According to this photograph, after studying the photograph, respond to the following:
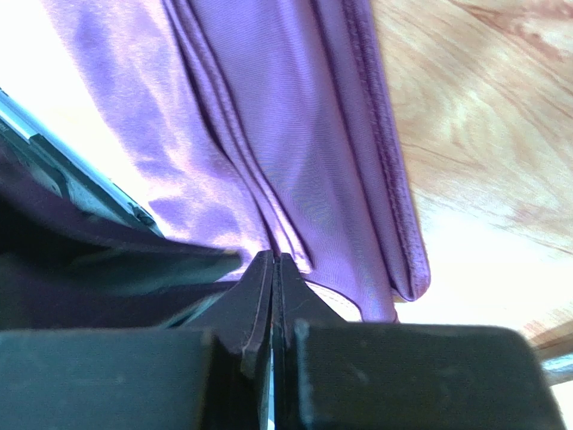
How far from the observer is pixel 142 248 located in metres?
0.139

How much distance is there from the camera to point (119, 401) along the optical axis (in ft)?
0.098

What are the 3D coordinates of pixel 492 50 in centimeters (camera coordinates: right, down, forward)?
(5.0, -4.0, 9.5)

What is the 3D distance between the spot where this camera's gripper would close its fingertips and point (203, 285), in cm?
3.3

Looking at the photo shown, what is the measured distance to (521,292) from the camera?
0.128 m

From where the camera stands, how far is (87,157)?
0.944ft

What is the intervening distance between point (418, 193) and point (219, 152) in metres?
0.090

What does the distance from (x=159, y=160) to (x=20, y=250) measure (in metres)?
0.113

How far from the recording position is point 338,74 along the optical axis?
12.2 centimetres

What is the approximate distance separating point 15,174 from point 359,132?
10.3 centimetres

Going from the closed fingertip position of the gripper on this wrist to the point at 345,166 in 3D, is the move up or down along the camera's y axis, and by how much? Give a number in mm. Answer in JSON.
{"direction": "up", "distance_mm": 34}

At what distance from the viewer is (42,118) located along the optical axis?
0.299 m

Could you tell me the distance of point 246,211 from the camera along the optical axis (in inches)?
7.47

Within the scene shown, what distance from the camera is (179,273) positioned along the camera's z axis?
15.7 centimetres

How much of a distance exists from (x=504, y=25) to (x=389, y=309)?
115mm

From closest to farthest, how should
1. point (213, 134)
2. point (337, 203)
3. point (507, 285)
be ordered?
point (507, 285)
point (337, 203)
point (213, 134)

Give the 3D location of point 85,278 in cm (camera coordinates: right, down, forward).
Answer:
(-6.6, 2.1, 12.4)

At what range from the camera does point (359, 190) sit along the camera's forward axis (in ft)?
0.465

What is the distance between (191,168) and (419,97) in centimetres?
12.3

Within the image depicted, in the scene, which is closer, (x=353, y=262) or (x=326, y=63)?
(x=326, y=63)

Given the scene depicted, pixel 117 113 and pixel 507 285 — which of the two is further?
pixel 117 113

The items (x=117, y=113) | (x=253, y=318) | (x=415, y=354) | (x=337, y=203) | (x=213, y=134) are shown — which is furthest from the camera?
(x=117, y=113)

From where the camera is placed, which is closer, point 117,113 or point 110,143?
point 117,113

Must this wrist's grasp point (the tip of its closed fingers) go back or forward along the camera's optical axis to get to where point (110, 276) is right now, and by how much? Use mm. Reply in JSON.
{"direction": "back", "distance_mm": 19}

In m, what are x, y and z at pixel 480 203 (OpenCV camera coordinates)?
(0.059, -0.004, 0.119)

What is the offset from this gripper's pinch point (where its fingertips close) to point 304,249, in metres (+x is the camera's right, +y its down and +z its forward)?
(0.014, -0.001, 0.031)

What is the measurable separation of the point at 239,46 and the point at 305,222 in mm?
75
